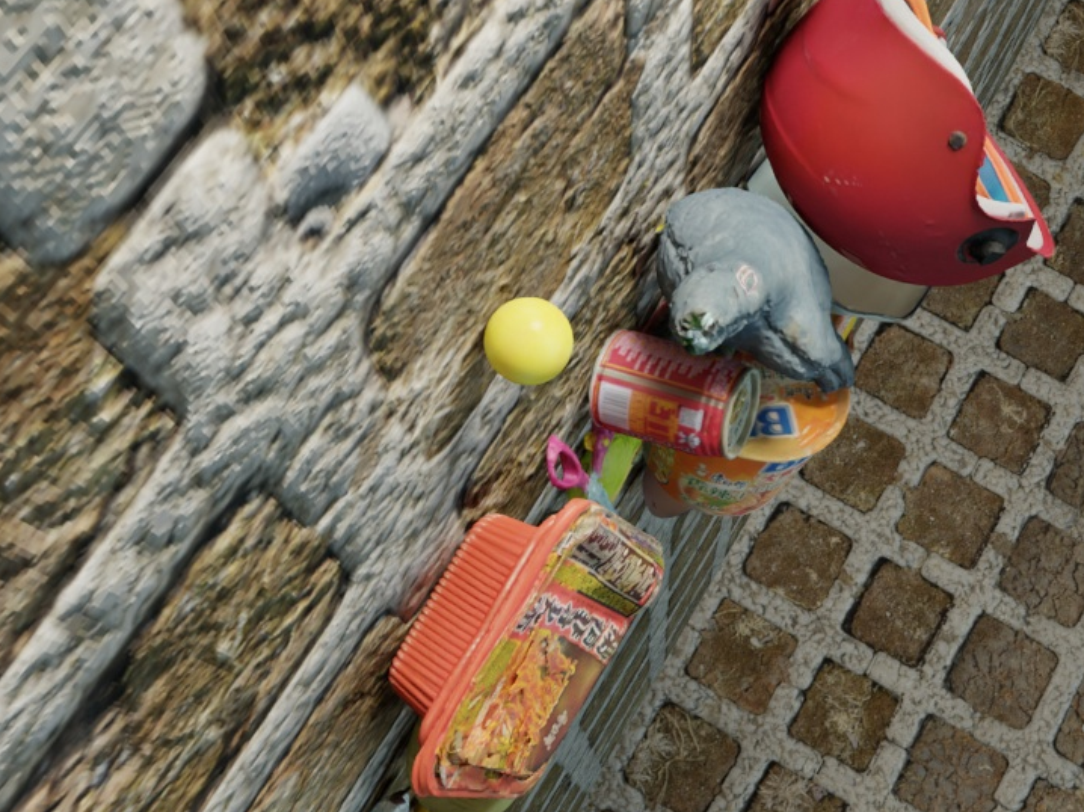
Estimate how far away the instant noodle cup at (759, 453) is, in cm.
106.4
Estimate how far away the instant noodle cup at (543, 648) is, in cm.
82.6
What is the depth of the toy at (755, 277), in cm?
85.8
